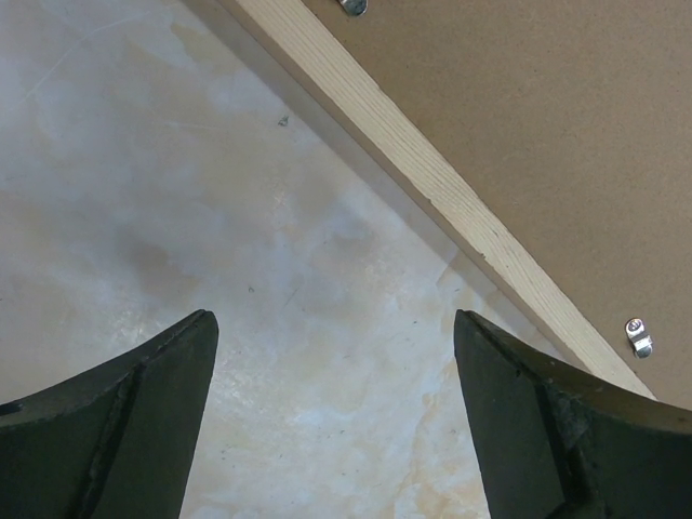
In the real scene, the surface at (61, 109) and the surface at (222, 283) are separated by 7.8 cm, point to point.
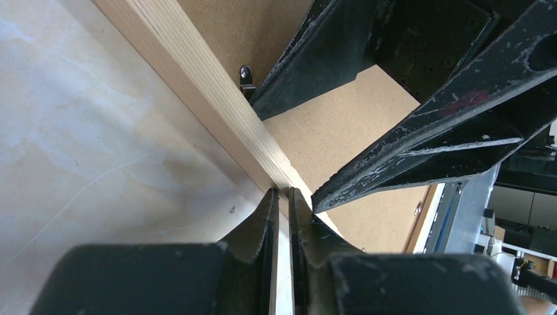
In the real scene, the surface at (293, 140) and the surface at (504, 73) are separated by 11.0 cm, point to point.
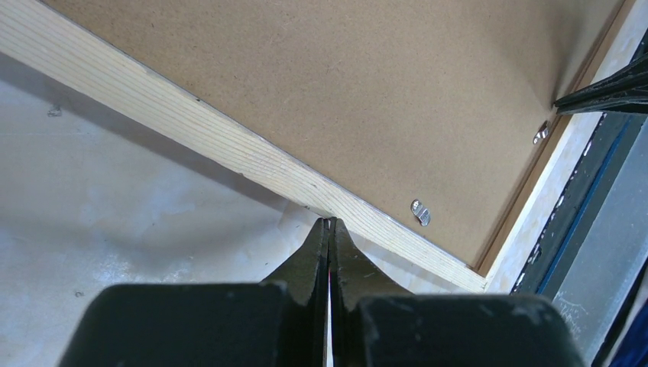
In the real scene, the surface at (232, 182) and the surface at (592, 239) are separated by 50.3 cm, point to point.
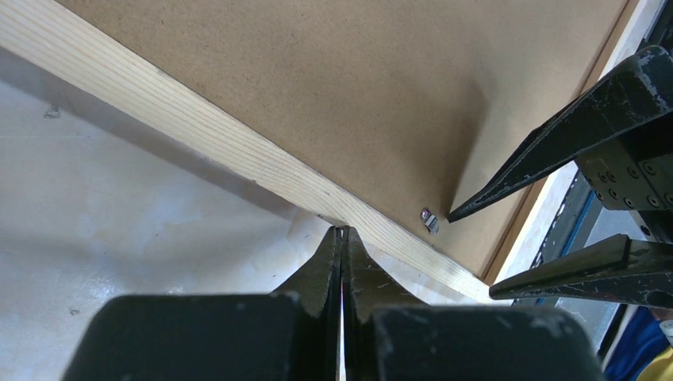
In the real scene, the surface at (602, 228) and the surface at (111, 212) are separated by 55.9 cm, point to point.
